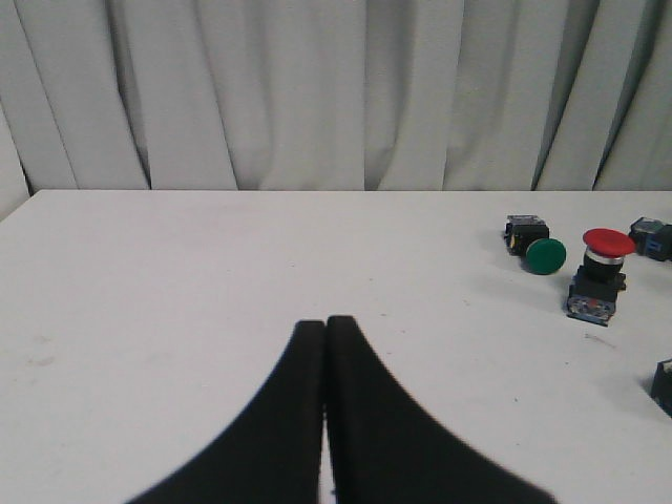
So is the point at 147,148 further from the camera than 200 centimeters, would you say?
no
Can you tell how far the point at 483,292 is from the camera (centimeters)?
51.9 centimeters
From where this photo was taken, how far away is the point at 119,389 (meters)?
0.401 meters
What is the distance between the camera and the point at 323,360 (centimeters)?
10.2 centimeters
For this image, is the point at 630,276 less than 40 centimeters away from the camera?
no
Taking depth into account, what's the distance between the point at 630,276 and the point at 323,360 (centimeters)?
53.9 centimeters
